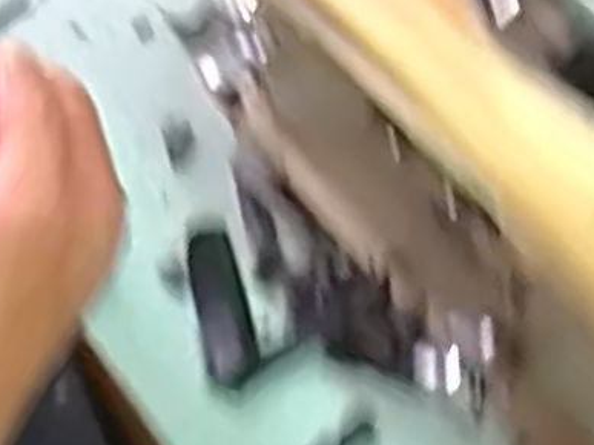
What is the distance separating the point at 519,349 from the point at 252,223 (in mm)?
132

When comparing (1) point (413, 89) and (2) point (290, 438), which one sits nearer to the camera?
(1) point (413, 89)

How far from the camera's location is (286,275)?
0.468 metres

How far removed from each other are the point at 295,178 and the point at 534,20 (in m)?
0.148

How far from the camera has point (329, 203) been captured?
0.468m

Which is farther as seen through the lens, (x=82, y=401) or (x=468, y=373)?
(x=82, y=401)

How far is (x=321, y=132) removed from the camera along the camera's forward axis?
45.2cm

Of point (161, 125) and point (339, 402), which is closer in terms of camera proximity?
point (339, 402)

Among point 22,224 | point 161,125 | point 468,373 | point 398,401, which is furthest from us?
point 161,125

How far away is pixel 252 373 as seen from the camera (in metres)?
0.458

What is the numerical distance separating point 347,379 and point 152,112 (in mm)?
151

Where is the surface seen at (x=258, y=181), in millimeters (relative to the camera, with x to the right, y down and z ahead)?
(-17, -18, 484)

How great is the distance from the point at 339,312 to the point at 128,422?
0.321ft

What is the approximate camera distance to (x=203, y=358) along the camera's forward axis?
1.518 ft

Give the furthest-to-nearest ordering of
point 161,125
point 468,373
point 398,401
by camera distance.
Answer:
1. point 161,125
2. point 398,401
3. point 468,373

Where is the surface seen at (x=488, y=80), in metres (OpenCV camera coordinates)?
(0.060, -0.045, 0.341)

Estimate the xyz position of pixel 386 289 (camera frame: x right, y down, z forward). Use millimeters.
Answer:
(37, 28, 458)

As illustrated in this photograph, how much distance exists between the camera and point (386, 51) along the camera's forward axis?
35.2cm

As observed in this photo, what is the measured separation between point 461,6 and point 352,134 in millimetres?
98

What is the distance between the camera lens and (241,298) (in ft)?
1.535

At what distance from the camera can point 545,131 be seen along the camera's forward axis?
13.02 inches

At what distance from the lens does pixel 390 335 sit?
1.495 ft

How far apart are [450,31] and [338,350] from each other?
0.523 ft
